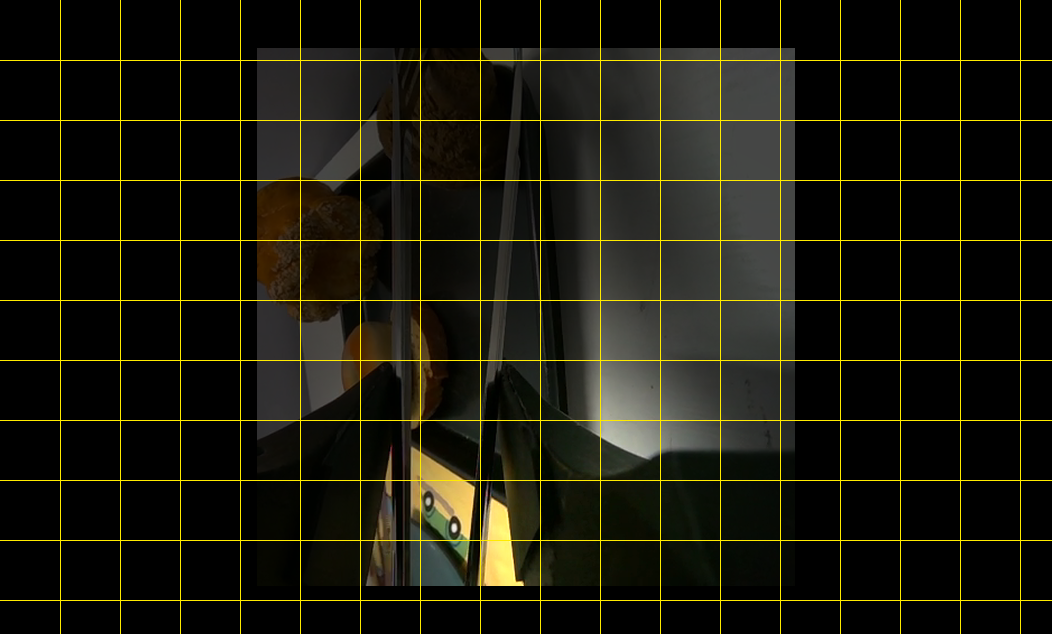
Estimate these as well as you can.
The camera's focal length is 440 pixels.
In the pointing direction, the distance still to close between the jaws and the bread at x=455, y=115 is 0.12 m.
